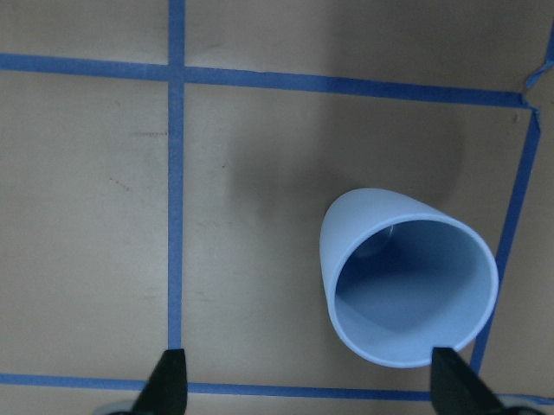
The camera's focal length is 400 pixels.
the spot at (67, 355) distance from viewpoint	0.305 metres
d(the spot at (537, 113), the spot at (228, 119))	0.204 metres
distance camera to the spot at (537, 113)	0.264 metres
estimated depth of the spot at (207, 118)	0.258 metres
the spot at (228, 119) depth value	0.258 metres
the spot at (34, 88) camera distance	0.248 metres
camera-to-spot at (49, 248) distance	0.280 metres
